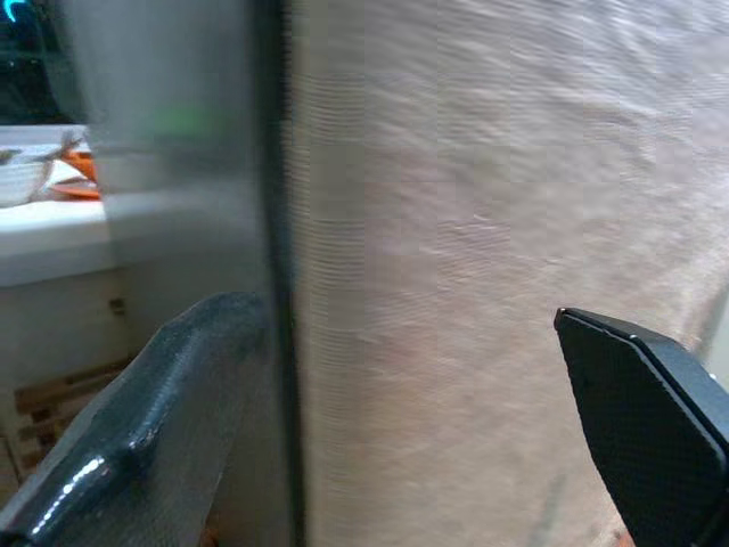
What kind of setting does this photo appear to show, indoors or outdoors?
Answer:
Indoors
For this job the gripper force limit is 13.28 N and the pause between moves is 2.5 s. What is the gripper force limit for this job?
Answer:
13.28 N
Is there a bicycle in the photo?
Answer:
No, there is no bicycle in view.
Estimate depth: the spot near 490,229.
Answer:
~13.2 cm
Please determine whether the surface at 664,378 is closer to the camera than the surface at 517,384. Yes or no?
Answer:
Yes
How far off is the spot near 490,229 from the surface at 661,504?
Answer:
~8.0 cm
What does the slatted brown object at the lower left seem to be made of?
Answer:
Wood
